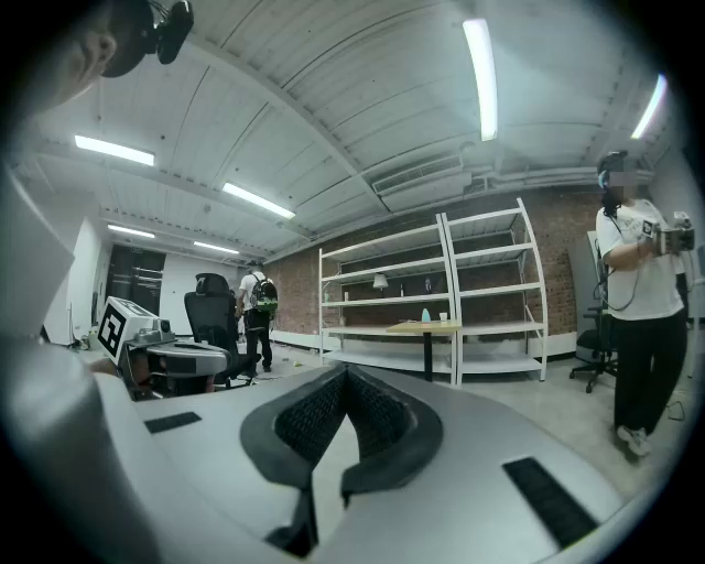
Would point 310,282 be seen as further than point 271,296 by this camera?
Yes

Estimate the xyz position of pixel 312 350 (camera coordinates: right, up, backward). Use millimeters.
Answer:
(-761, -1434, -3320)

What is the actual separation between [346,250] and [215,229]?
3.383 meters

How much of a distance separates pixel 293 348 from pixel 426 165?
168.29 inches

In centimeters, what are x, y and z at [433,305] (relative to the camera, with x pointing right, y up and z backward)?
(126.9, -34.5, -232.2)

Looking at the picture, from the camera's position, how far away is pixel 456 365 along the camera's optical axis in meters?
1.538

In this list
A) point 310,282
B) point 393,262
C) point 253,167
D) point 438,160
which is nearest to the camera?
point 438,160

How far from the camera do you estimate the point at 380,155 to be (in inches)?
75.58

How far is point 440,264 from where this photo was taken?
2.006m

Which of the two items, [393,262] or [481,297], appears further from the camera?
[393,262]

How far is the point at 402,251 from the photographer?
2.689m

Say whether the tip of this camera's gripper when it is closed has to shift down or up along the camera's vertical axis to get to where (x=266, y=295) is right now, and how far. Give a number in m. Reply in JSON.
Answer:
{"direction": "down", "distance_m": 0.110}

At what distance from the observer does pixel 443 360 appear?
186.5 centimetres

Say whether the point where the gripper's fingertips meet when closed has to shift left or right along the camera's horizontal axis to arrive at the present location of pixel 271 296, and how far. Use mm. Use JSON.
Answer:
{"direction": "left", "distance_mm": 968}

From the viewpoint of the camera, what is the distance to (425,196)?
2.281 m

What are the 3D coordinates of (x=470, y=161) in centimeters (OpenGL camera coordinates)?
(177.3, 176.0, -177.2)

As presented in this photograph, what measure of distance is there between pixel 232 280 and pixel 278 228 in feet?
10.411

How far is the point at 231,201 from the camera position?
8.095 ft

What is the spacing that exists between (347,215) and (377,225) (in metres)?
0.712

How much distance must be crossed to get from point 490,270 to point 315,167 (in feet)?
9.420

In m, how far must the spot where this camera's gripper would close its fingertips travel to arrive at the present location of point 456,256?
2.019

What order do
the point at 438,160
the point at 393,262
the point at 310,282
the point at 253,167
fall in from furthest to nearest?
1. the point at 310,282
2. the point at 393,262
3. the point at 253,167
4. the point at 438,160

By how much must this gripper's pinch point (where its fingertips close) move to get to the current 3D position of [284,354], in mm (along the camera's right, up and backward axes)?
(-1305, -1419, -3052)

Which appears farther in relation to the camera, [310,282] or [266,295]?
[310,282]

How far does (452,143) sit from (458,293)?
1.926 metres

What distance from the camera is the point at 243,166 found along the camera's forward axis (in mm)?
1846

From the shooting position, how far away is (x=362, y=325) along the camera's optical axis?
293.6 cm
